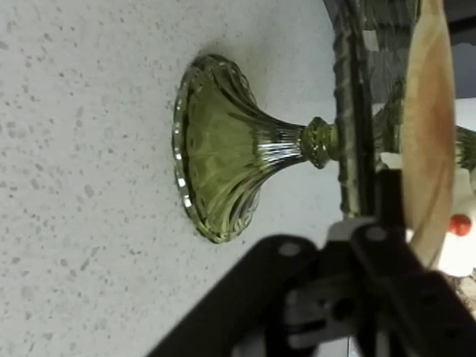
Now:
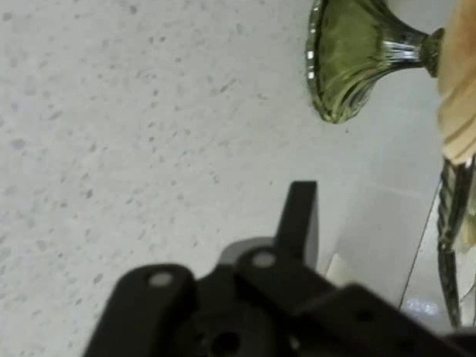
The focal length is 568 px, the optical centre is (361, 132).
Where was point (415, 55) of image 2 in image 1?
[296, 151]
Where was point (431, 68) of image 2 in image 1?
[316, 161]
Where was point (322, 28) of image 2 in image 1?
[188, 150]
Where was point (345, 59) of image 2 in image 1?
[221, 175]
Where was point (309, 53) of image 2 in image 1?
[181, 181]
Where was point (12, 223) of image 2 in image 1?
out of view
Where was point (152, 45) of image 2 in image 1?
out of view
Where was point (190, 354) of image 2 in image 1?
on the gripper
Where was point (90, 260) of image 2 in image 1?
out of view
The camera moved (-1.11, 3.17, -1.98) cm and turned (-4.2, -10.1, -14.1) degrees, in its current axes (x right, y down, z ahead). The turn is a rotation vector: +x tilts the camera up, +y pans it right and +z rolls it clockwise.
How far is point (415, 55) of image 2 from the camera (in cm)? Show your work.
Same point in image 1: (296, 151)
Lens distortion: small
With the camera's turn undone = (296, 151) rotated by (4.2, 10.1, 14.1) degrees = (398, 106)
Parallax in y = 106 - 55 = 51 px
Pixels from centre = 106 - 132 = -26 px
Depth = (focal length · move down - pixels from centre · move ahead) / parallax = (568 · 3.17 - (-26) · (-1.98)) / 51 = (1800.56 - 51.48) / 51 = 1749.08 / 51 = 34.3 cm
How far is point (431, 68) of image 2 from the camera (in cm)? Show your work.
Same point in image 1: (316, 161)
Lens distortion: small
With the camera's turn undone = (316, 161) rotated by (4.2, 10.1, 14.1) degrees = (415, 120)
Parallax in y = 120 - 68 = 52 px
Pixels from centre = 120 - 132 = -12 px
Depth = (focal length · move down - pixels from centre · move ahead) / parallax = (568 · 3.17 - (-12) · (-1.98)) / 52 = (1800.56 - 23.76) / 52 = 1776.8 / 52 = 34.2 cm
